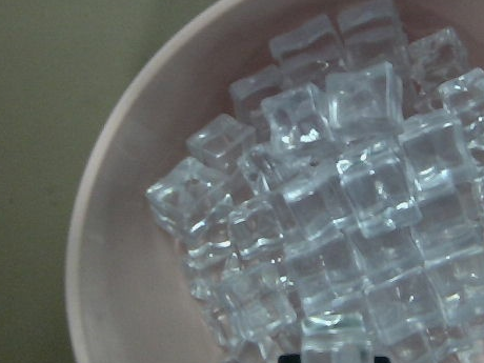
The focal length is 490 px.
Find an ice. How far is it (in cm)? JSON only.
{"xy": [365, 97], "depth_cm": 17.3}
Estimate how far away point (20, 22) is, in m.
0.230
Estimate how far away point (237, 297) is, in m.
0.194
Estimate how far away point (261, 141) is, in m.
0.185
